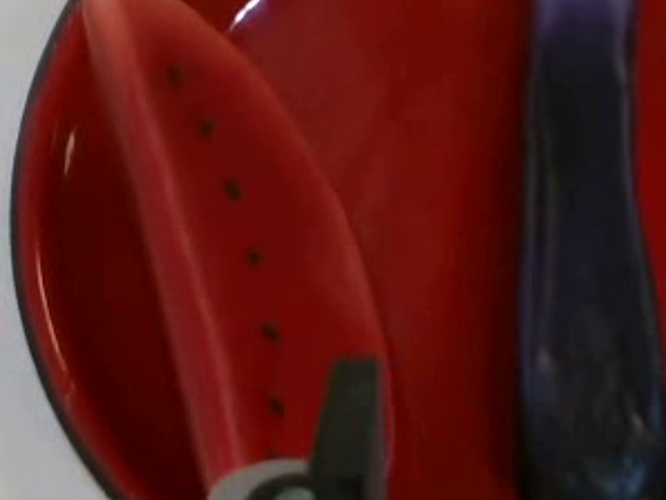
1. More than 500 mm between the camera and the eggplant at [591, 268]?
No
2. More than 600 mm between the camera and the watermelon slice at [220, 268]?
No
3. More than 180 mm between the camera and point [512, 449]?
Yes
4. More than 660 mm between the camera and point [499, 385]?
No
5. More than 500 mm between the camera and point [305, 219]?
No
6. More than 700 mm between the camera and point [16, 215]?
No
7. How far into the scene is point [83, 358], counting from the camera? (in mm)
~357 mm
